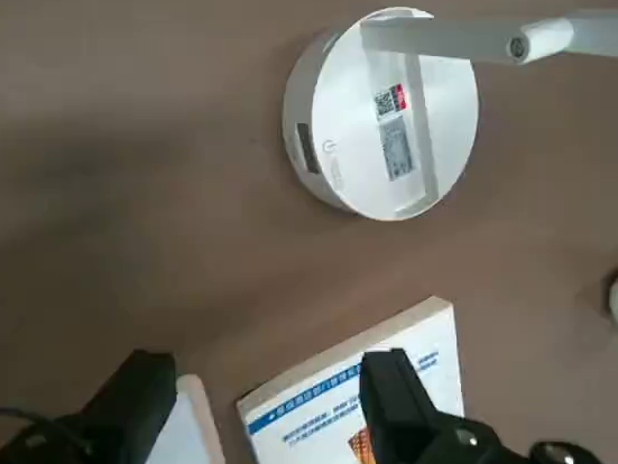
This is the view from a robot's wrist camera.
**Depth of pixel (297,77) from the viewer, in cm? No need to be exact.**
23 centimeters

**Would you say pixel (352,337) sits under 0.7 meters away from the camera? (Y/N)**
Y

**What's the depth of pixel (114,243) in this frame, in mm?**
220 millimeters

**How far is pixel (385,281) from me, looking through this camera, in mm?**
311 millimeters

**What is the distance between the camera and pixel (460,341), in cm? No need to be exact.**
36 centimeters

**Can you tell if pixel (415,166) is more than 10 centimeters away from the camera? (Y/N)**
Y

